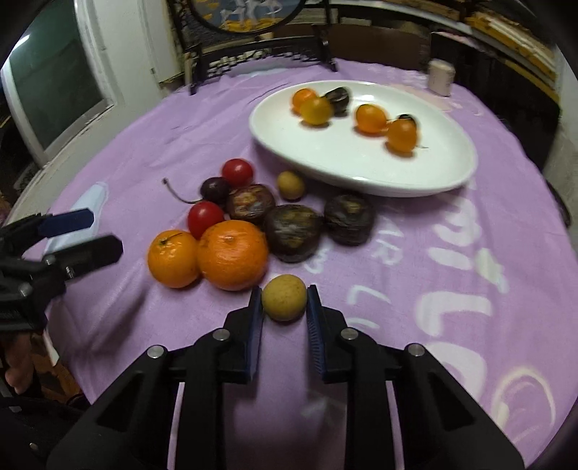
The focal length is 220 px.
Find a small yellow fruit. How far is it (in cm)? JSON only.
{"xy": [284, 302], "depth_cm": 11.0}
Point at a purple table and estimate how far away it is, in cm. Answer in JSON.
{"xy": [452, 289], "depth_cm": 12.0}
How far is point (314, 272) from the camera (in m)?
0.14
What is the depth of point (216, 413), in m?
0.04
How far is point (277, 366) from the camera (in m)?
0.11
